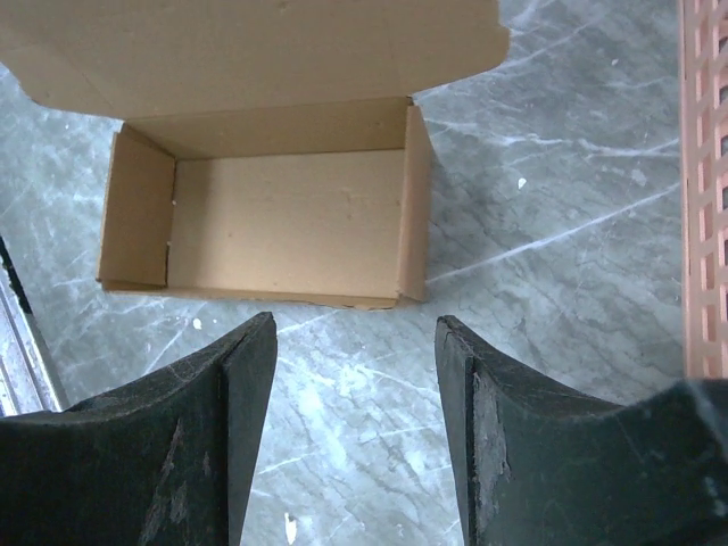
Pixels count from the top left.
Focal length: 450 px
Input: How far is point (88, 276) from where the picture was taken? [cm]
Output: 35.2 cm
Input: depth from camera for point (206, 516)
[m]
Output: 0.085 m
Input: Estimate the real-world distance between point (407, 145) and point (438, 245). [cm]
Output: 6.6 cm
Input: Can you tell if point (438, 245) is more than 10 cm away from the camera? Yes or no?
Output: yes
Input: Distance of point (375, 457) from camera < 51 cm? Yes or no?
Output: yes
